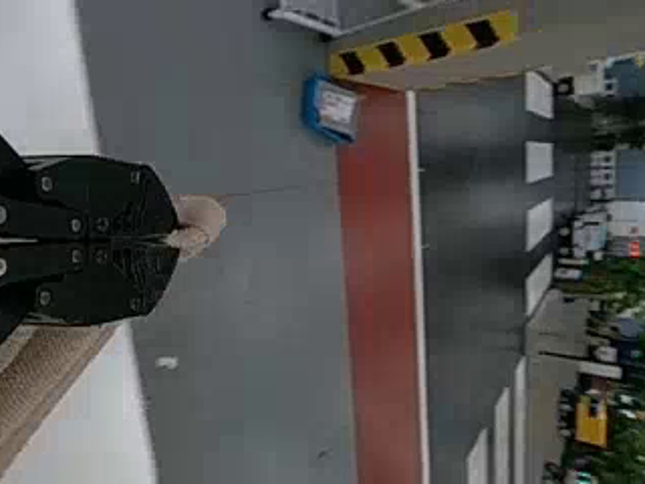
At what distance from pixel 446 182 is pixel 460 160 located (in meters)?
0.36

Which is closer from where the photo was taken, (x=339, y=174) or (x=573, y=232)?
(x=339, y=174)

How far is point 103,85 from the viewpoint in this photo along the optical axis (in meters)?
1.16

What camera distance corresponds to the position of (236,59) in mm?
1539

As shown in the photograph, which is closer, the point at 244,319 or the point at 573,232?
the point at 244,319

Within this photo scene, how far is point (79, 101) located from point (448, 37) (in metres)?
1.65

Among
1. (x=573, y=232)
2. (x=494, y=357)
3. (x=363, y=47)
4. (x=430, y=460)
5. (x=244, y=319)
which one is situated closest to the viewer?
(x=244, y=319)

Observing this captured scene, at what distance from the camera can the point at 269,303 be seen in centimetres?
173.3

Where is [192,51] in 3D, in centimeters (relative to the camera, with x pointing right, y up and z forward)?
(-41.4, 60.8, 138.5)

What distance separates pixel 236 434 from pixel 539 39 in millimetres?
1853

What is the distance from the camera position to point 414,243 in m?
2.85

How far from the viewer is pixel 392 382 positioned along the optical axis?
8.674ft

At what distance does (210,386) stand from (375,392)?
1.25 metres

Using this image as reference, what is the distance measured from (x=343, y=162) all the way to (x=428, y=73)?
57.9 centimetres

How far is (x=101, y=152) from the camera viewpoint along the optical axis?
3.801 ft

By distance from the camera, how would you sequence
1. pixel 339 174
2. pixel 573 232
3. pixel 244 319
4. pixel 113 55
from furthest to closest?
pixel 573 232
pixel 339 174
pixel 244 319
pixel 113 55

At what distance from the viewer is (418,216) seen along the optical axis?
2871 millimetres

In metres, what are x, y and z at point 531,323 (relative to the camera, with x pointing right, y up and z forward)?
(2.877, -1.127, 5.982)

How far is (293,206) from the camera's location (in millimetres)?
1830

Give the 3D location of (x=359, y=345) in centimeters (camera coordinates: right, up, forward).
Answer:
(19.8, -55.1, 231.9)

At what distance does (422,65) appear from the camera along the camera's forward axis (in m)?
1.85

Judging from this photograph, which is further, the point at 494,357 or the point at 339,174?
the point at 494,357

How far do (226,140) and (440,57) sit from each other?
0.92m
